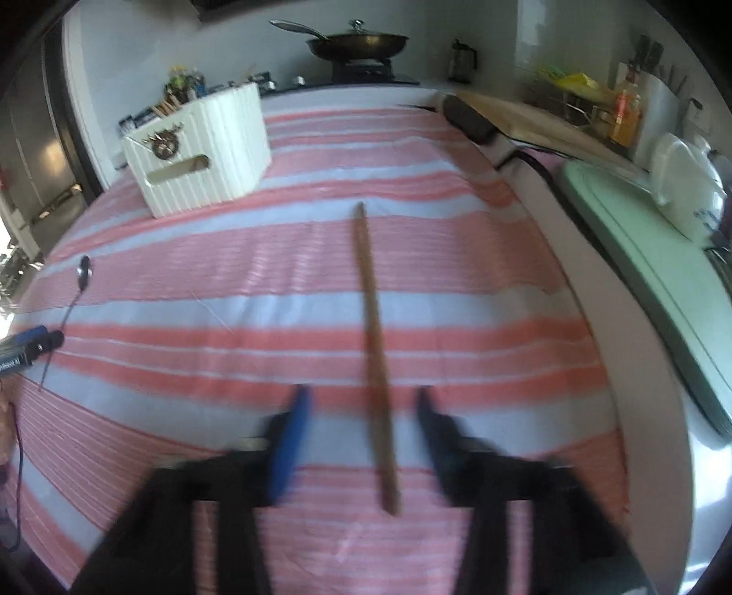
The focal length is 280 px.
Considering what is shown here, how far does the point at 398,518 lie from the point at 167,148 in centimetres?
36.7

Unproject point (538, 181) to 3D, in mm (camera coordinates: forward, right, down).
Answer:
(183, 148, -113)

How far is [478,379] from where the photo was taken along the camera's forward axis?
0.141m

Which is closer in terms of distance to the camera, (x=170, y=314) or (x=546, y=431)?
(x=546, y=431)

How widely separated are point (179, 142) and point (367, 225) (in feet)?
0.734

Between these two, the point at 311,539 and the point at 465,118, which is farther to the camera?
the point at 465,118

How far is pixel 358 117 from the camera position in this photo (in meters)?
0.462

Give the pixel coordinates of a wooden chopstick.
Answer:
(370, 320)

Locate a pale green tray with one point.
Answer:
[649, 247]

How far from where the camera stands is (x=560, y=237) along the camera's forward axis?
169 millimetres

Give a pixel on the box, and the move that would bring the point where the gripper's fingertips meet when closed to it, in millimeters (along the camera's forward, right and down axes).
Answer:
[201,151], offset (92, -168, -208)

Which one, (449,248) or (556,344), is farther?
(449,248)

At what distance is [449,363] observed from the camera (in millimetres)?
149

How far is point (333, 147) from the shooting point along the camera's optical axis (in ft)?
1.142

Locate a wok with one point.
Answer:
(361, 44)

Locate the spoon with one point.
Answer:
(84, 269)

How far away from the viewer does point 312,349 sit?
16.0 centimetres

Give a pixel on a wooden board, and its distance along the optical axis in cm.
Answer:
(540, 119), 27.6 cm

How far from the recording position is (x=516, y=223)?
0.215 metres

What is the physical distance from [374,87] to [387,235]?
1.783 ft

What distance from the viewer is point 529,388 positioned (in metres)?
0.132

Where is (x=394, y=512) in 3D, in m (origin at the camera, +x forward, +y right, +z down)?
(0.105, 0.015, 0.089)

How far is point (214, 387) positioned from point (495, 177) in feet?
1.091
